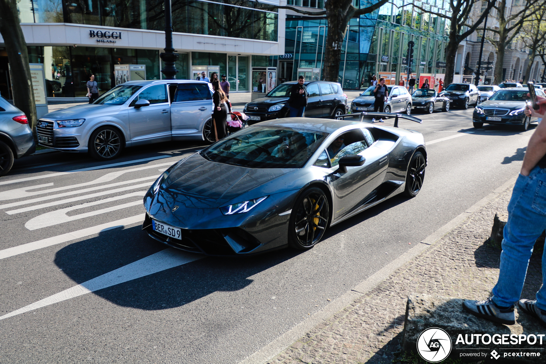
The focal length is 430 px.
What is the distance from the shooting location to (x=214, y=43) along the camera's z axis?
1251 inches

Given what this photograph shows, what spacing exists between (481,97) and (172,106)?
1154 inches

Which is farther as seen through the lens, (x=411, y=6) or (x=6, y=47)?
(x=411, y=6)

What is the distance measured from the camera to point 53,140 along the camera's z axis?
906 cm

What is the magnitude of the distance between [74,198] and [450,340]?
18.4 feet

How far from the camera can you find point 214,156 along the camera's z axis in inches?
208

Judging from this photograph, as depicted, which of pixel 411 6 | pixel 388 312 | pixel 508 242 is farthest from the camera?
pixel 411 6

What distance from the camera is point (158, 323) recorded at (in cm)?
322

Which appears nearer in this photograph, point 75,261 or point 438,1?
point 75,261

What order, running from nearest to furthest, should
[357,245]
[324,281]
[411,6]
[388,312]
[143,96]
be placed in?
[388,312] < [324,281] < [357,245] < [143,96] < [411,6]

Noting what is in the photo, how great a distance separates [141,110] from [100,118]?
1019 millimetres

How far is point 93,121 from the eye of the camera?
9242 mm

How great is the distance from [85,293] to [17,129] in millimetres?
5731

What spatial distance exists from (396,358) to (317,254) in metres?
1.90

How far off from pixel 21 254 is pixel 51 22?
2466 cm

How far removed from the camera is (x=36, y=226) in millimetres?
5195

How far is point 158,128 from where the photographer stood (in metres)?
10.5

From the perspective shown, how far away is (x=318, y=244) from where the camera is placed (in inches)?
192

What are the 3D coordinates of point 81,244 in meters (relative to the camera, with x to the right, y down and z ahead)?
(-2.10, 0.69, 4.68)

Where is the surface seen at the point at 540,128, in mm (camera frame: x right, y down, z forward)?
(1512, -302, 2416)

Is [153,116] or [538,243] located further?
[153,116]

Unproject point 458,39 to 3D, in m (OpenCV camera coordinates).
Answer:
(15.25, -11.75, 35.09)

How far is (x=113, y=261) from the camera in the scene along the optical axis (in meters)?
4.27
